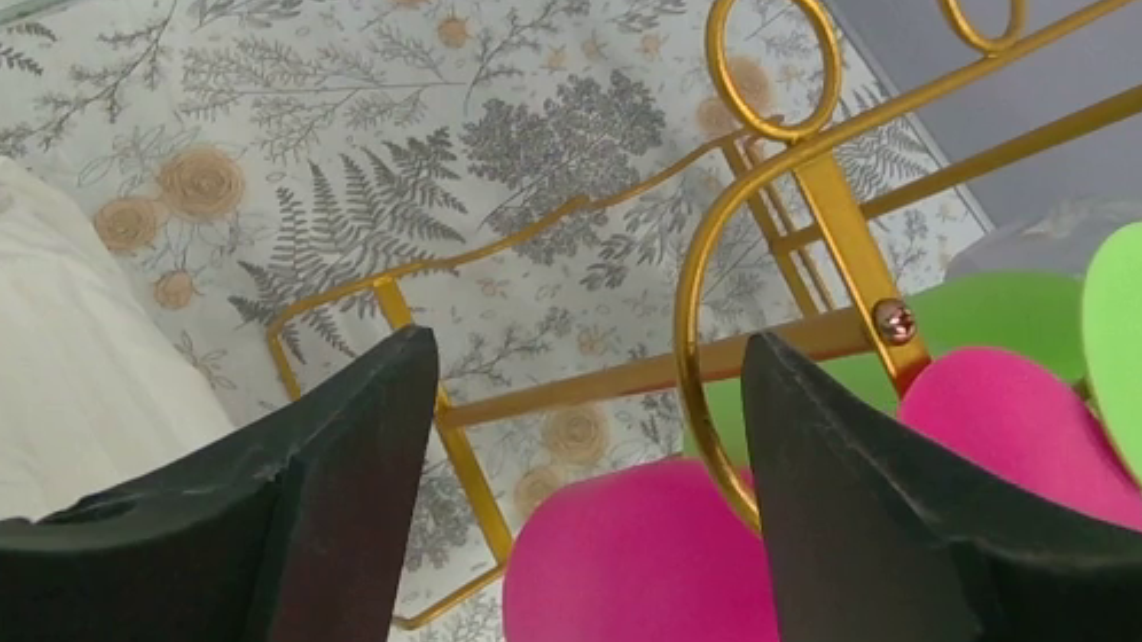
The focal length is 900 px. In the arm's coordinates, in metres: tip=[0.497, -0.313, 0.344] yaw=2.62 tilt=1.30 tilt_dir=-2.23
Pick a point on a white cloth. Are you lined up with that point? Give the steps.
White cloth: at (21, 384)
Where the gripper would land, going straight down: (280, 508)
Error right in the picture ≈ -0.111 m
Error up in the picture ≈ 0.039 m
Picture right, in the arm's axes = (cos(yaw), sin(yaw)) = (cos(2.62), sin(2.62)) = (-0.867, 0.498)
Picture up, in the arm's axes = (-sin(yaw), cos(yaw)) = (-0.498, -0.867)
Move = error right × picture right + error up × picture up = -0.111 × (-0.867, 0.498) + 0.039 × (-0.498, -0.867) = (0.077, -0.089) m
Goal = tip + move = (0.497, -0.313) + (0.077, -0.089) = (0.574, -0.402) m
Distance to move = √(0.077² + (-0.089)²) = 0.118 m
Lined up (within 0.02 m)? 0.118 ≥ 0.02, so no
